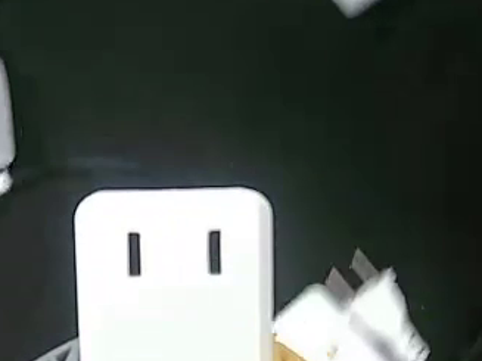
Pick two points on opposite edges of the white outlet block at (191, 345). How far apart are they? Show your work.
Real span ≈ 3.3 cm
Opposite edges: (80, 345), (271, 345)
Span in pixels = 271 − 80 = 191 px
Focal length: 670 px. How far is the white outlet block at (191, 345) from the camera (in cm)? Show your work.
Depth = focal length × real span / span in pixels = 670 × 3.3 / 191 = 11.6 cm
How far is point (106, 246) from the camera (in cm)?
11.1
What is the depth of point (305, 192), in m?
0.287
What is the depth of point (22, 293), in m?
0.307
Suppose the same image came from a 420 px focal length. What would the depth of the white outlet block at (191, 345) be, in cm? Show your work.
Depth = focal length × real span / span in pixels = 420 × 3.3 / 191 = 7.3 cm
